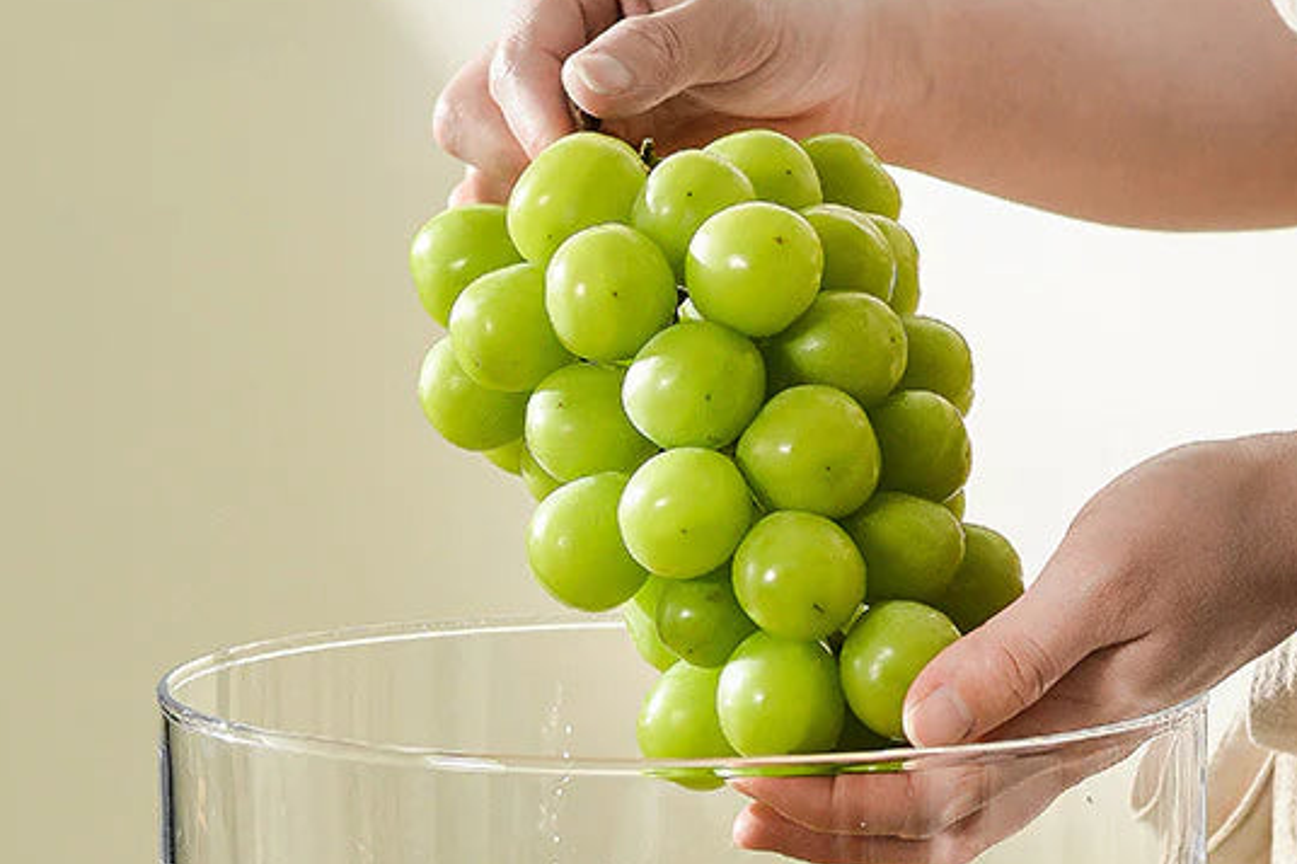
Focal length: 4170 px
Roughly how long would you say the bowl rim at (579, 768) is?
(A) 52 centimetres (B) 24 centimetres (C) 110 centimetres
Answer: B
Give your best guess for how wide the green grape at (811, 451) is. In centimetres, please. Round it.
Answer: 3 centimetres
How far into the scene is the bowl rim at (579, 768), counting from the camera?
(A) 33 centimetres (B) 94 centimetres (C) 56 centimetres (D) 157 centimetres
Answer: B
